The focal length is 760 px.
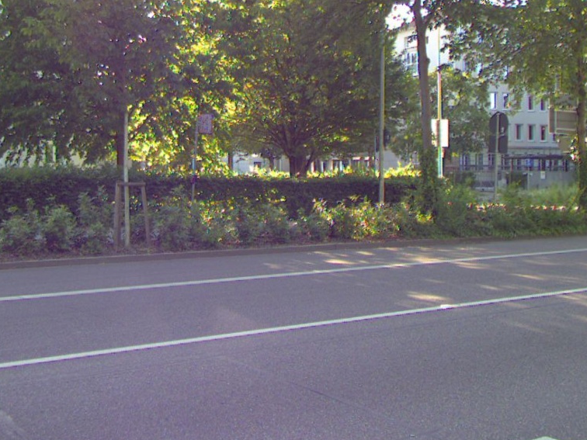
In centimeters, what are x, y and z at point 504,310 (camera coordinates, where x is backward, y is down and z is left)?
(-836, 87, -210)

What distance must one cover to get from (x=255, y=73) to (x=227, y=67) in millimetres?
2349

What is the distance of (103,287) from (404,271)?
4449 millimetres

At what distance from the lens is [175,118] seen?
2338 centimetres

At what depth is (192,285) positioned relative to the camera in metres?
9.72

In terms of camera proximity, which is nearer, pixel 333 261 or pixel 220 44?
pixel 333 261

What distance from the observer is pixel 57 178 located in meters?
19.1

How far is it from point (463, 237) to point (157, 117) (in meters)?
9.20

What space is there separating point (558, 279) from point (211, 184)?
42.7 ft

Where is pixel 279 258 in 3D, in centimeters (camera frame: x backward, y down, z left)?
(-1336, 63, 28)

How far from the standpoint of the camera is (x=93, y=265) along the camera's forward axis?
38.9 ft

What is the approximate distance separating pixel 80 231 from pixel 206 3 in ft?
35.8

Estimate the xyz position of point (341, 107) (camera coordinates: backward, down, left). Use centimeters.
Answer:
(-2717, -380, -159)

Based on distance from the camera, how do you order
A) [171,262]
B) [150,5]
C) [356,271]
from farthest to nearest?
[150,5] > [171,262] > [356,271]

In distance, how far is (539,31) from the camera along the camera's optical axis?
73.7 ft

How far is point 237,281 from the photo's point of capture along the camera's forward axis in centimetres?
1017

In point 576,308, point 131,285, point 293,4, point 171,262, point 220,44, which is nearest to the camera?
point 576,308

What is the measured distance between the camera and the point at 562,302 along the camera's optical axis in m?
8.90

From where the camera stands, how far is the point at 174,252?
550 inches

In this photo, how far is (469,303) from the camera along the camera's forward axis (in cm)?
874

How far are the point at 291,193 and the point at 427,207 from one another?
5445 mm

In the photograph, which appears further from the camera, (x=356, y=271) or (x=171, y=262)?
(x=171, y=262)

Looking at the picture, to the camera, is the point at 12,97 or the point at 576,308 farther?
the point at 12,97
